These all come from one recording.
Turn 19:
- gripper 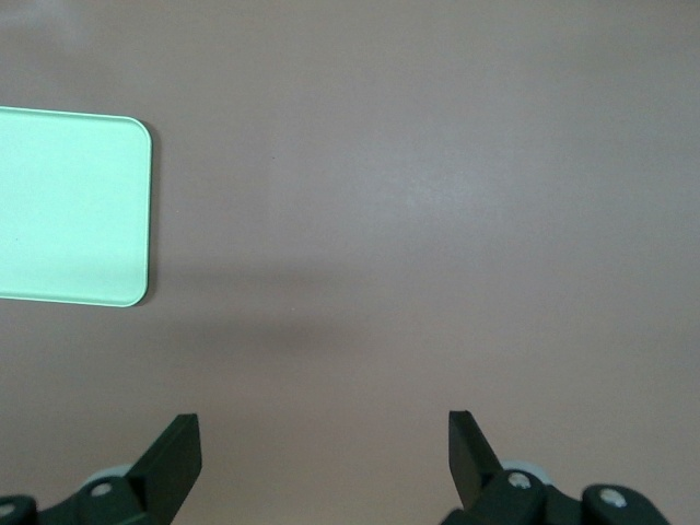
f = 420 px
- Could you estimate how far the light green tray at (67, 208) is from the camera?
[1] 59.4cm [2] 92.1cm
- [1] 59.4cm
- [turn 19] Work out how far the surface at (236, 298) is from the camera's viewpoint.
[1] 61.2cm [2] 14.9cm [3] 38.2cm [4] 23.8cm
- [1] 61.2cm
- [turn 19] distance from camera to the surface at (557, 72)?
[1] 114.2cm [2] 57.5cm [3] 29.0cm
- [2] 57.5cm
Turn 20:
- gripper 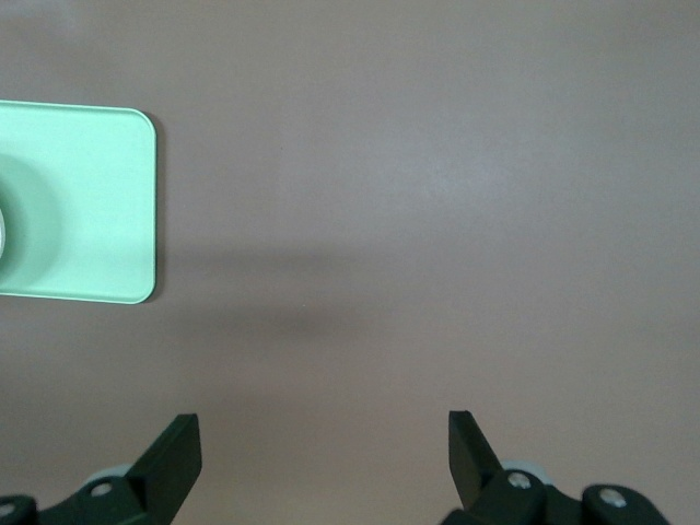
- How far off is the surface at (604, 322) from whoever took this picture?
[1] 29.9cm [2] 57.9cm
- [2] 57.9cm
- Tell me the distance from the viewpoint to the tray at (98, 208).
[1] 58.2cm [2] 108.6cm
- [1] 58.2cm
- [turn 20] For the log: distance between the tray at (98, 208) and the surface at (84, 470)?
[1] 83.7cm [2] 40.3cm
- [2] 40.3cm
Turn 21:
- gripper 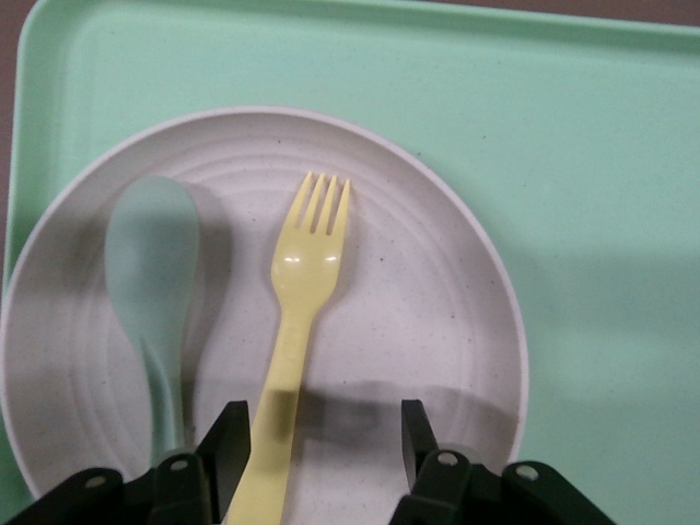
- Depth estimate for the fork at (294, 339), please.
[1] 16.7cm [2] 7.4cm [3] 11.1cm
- [1] 16.7cm
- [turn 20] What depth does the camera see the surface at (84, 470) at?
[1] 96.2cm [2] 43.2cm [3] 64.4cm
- [3] 64.4cm
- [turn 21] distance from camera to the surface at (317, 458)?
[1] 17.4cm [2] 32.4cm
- [1] 17.4cm
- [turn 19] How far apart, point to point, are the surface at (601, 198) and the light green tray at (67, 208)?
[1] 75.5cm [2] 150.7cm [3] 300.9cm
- [1] 75.5cm
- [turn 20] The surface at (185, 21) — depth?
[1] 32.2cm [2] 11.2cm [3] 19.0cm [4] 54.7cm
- [4] 54.7cm
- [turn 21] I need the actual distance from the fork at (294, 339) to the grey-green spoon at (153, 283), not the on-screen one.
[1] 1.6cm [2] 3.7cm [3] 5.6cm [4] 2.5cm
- [3] 5.6cm
